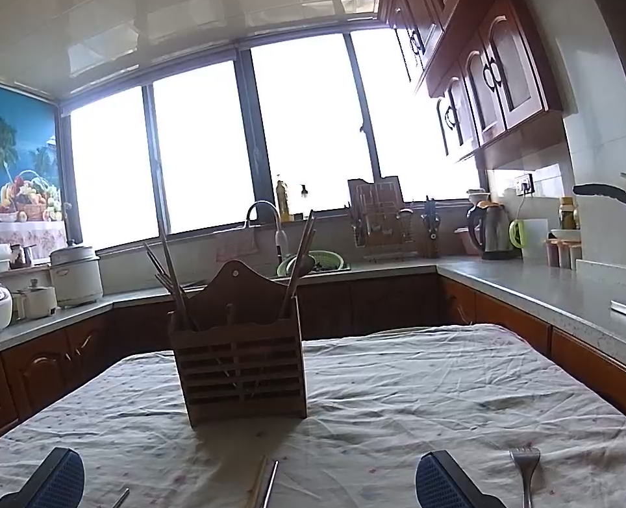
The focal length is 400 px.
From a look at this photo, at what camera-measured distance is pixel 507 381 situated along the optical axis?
1.484 ft

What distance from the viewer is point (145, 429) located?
0.417 meters

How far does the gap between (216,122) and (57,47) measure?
3.644ft

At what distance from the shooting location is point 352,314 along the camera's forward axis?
1580 millimetres

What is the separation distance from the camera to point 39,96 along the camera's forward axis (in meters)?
2.150

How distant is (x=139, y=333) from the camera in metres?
1.655

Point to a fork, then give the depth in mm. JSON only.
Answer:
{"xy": [526, 484], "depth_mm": 243}

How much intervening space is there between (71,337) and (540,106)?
5.942 feet

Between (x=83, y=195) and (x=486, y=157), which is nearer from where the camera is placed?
(x=486, y=157)

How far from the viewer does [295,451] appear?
0.350 meters

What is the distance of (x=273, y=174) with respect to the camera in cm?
237.0

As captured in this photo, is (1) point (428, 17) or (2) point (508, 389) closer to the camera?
(2) point (508, 389)

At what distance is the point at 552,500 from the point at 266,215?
2074 millimetres

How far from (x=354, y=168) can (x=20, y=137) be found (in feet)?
6.781

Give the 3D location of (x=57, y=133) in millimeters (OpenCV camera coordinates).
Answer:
(-1739, -960, 2347)

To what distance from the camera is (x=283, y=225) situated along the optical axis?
2.136m

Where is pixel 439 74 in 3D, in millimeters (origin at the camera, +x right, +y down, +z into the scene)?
(634, -895, 1755)

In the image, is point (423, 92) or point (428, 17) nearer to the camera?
point (428, 17)
